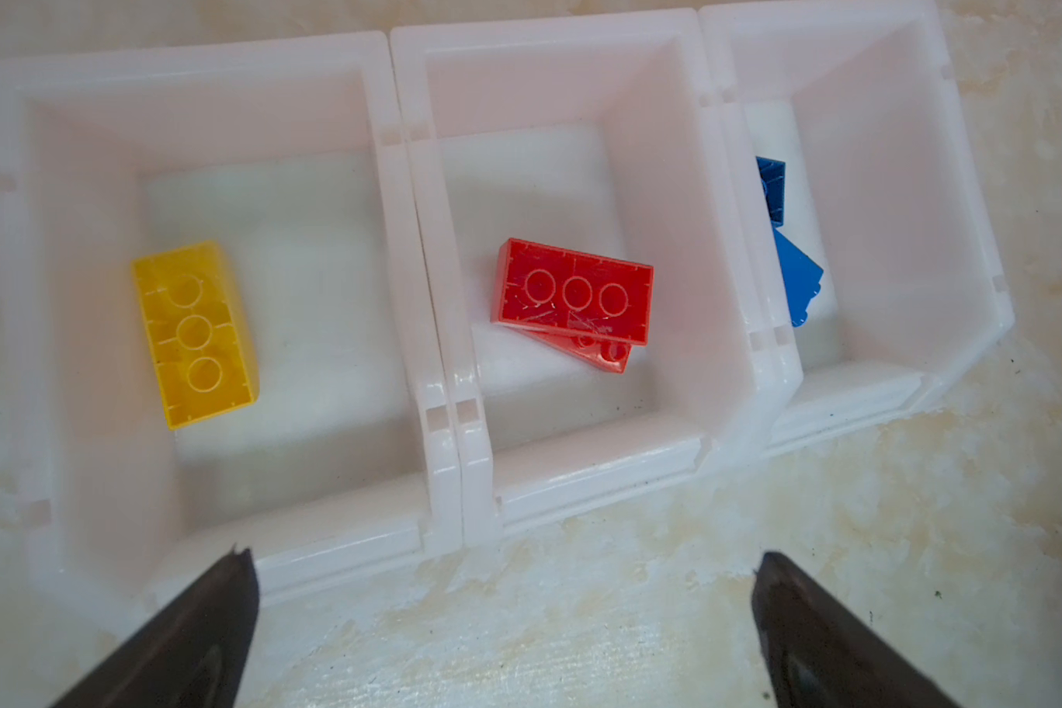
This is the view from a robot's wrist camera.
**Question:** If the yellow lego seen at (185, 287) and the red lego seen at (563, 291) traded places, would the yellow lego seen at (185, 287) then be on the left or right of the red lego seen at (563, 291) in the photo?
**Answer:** right

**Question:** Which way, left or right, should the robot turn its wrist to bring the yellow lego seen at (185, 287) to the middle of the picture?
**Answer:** left

